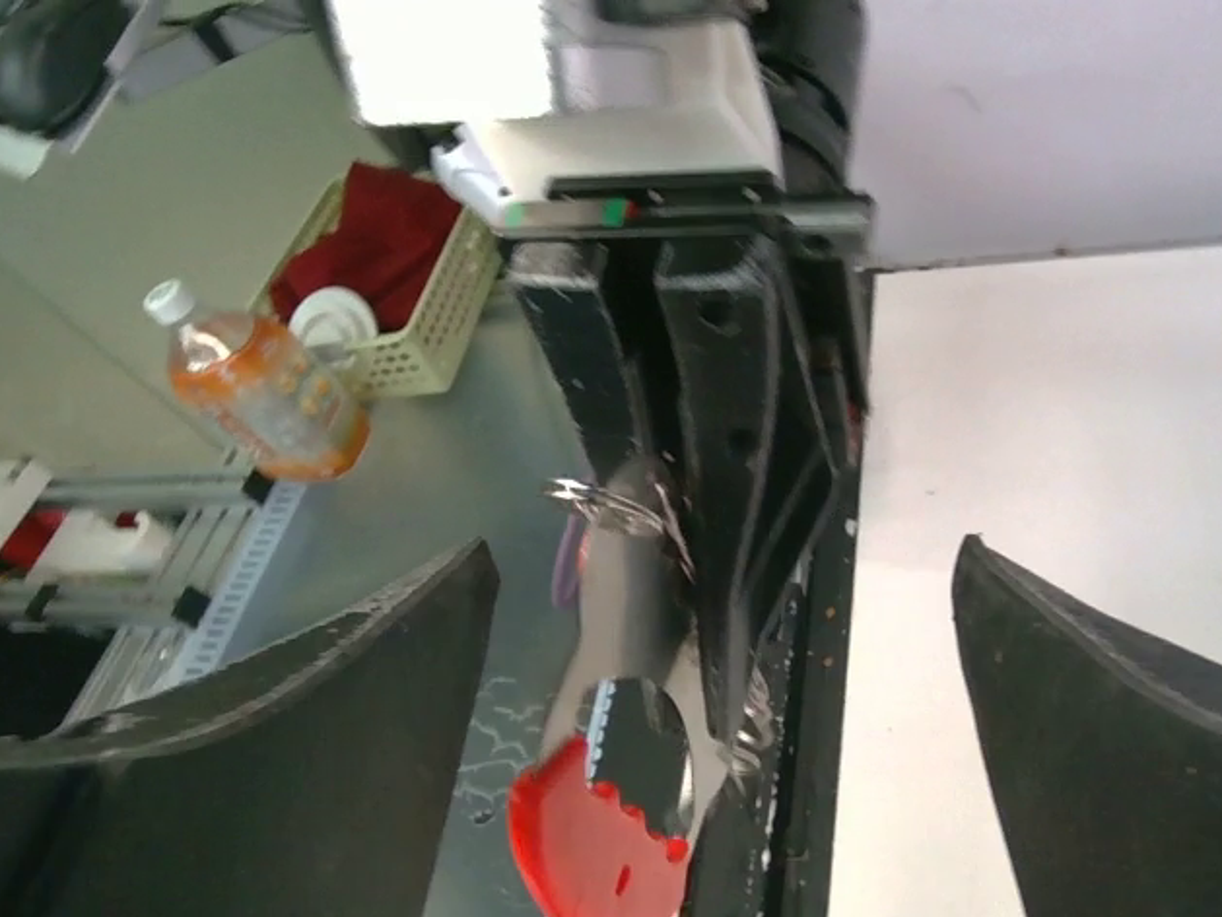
- Panning which way, right or left, would bring the orange bottle at (x=245, y=373) through the centre of the view before it exits?
- left
- If you guide a person sharing the camera's view toward the orange bottle at (x=245, y=373) by clock directions, with 12 straight ahead, is it closer to 9 o'clock or 3 o'clock?
- 9 o'clock
